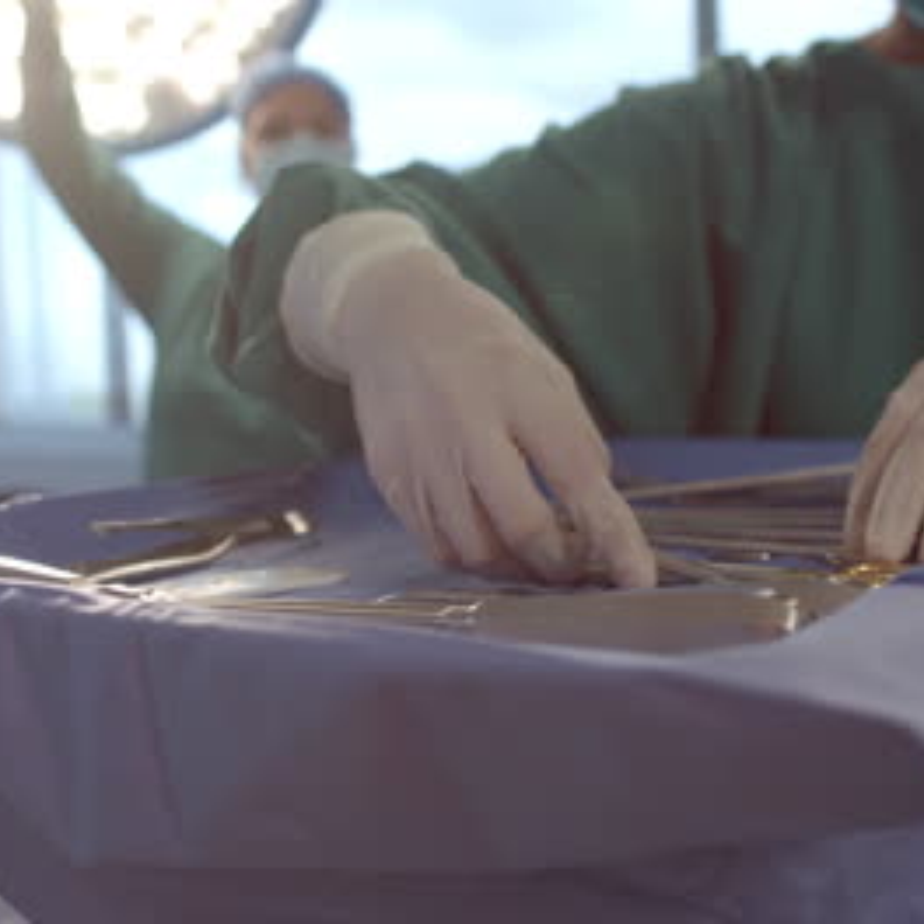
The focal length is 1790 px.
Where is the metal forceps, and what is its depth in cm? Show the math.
Pixel: (190, 544)
Edges: (71, 568), (309, 519)
Span in pixels = sqrt((309 - 71)^2 + (568 - 519)^2) = 243 px
True span: about 13.2 cm
Distance from the camera = focal length * true span / span in pixels = 1790 * 13.2 / 243 = 97.2 cm
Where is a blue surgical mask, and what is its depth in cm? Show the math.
Pixel: (299, 155)
Edges: (253, 169), (351, 145)
Span in pixels = sqrt((351 - 253)^2 + (169 - 145)^2) = 101 px
True span: about 12.3 cm
Distance from the camera = focal length * true span / span in pixels = 1790 * 12.3 / 101 = 218.0 cm
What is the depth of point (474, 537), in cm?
91.2
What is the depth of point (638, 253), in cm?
126.2
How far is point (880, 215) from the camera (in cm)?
130.5
